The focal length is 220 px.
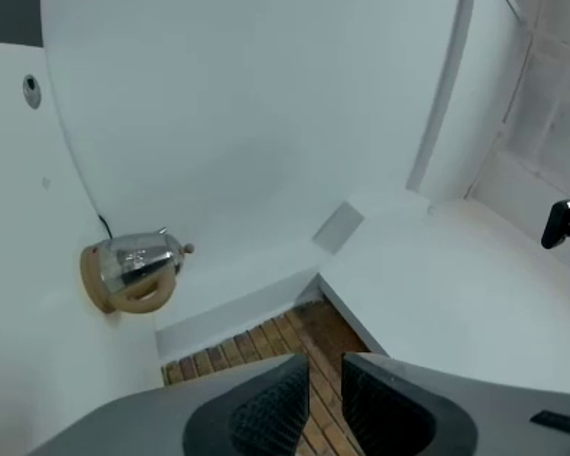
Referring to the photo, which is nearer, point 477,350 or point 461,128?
point 477,350

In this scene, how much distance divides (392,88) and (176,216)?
889mm

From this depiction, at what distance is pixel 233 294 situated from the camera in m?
0.74

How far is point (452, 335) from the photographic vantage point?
60.9 centimetres

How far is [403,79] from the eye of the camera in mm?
702

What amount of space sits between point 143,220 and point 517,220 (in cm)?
236.1

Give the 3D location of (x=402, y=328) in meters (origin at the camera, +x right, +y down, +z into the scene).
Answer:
(0.417, 0.366, 0.658)

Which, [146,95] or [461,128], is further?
[461,128]

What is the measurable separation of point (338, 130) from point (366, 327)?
71.1cm

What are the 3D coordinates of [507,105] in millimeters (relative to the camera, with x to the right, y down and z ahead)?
(1621, -1001, 1022)

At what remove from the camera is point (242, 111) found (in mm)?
562

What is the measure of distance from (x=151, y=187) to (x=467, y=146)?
1664 mm

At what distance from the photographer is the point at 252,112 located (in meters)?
0.58

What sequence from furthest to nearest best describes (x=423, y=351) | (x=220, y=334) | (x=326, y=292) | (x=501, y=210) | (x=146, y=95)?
(x=501, y=210)
(x=326, y=292)
(x=220, y=334)
(x=423, y=351)
(x=146, y=95)

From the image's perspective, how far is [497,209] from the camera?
1328 millimetres

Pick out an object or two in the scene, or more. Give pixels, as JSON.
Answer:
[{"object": "kettle", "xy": [131, 271]}]

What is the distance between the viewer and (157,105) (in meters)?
0.46

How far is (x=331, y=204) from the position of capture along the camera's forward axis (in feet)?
3.03
